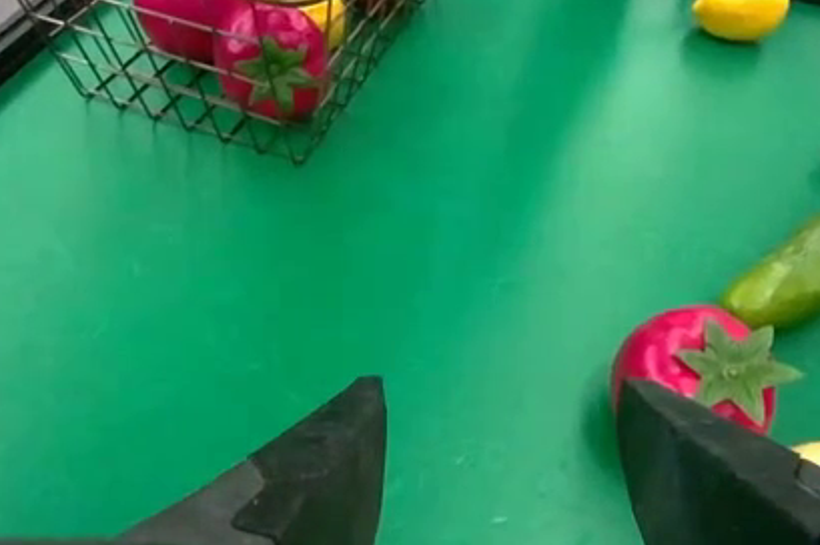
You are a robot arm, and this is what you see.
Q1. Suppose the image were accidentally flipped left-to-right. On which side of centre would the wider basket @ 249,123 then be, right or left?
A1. right

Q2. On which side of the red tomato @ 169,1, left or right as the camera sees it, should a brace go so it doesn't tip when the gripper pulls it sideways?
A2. right

